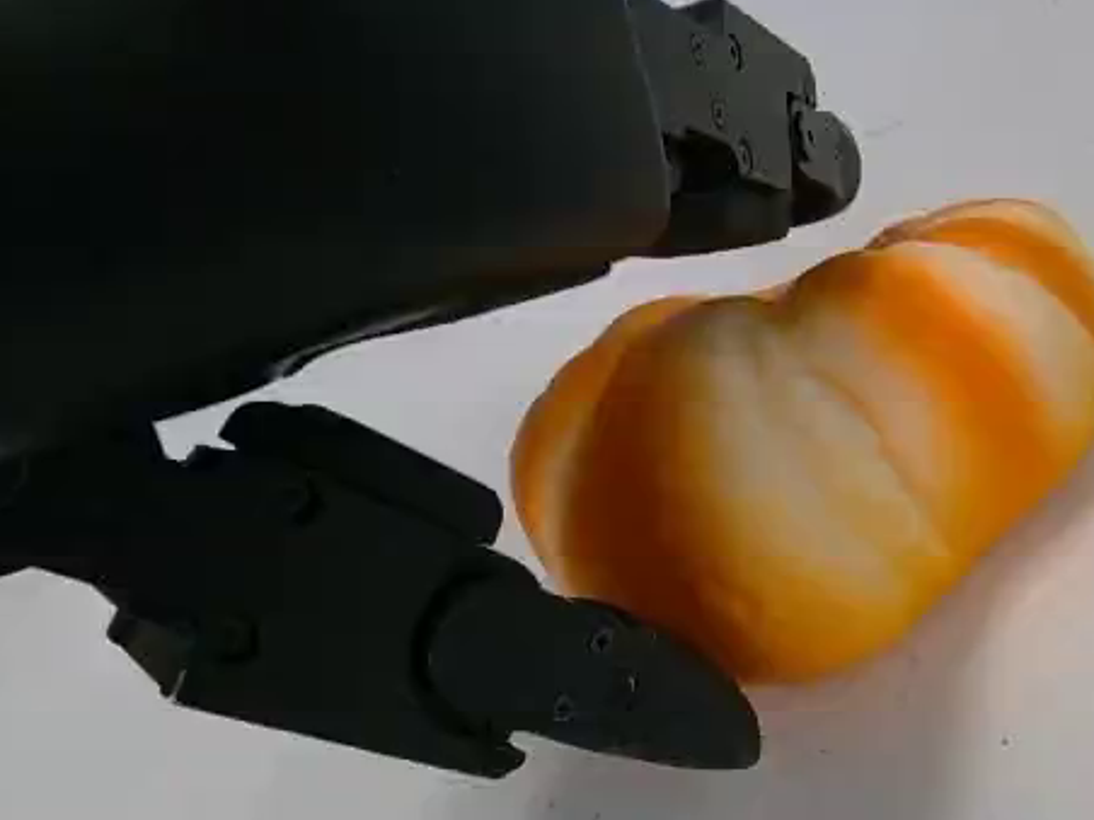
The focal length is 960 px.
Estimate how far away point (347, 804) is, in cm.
20.2
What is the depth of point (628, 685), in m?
0.12
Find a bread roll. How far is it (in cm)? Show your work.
Position in the image: (826, 465)
Opposite edges: (776, 287), (892, 643)
Apparent size = √((892 - 776)² + (643 - 287)²) = 374 px
True size ≈ 5.8 cm
Depth = focal length · true size / apparent size = 960 · 5.8 / 374 = 14.9 cm
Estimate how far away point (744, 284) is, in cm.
26.3
